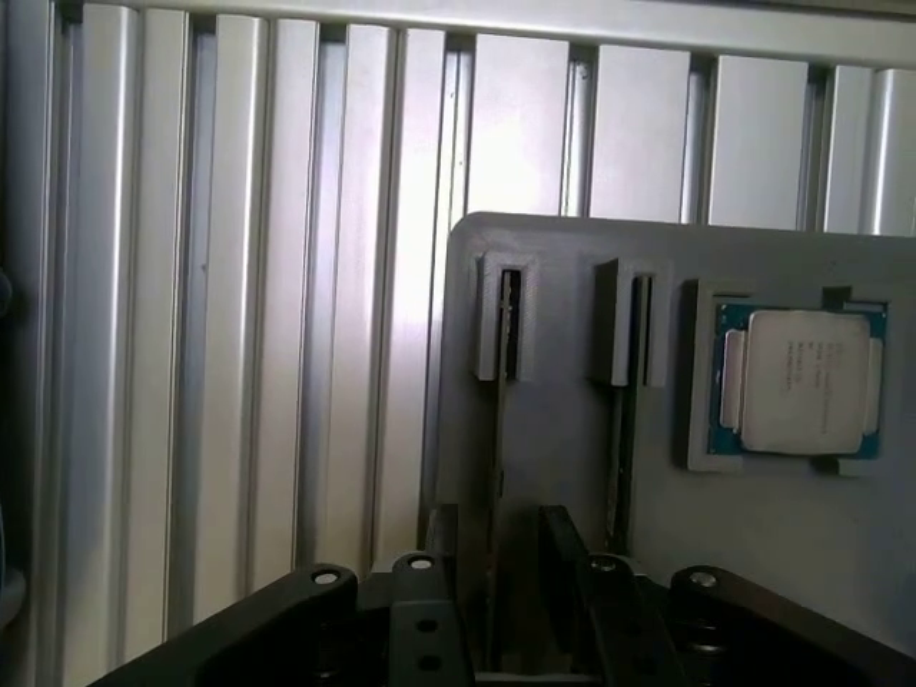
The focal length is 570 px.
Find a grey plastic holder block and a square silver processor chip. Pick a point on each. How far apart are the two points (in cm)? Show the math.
Grey plastic holder block: at (827, 540), depth ≈ 18.1 cm
Square silver processor chip: at (806, 357), depth ≈ 16.5 cm
Offset in the image plane ≈ 6.2 cm
Depth offset = 18.1 - 16.5 = 1.6 cm
Straight-line distance = √(offset in the image plane² + depth offset²) = √(6.2² + 1.6²) = 6.4 cm
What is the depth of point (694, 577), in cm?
10.1
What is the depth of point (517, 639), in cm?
17.4
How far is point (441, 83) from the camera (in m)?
0.180
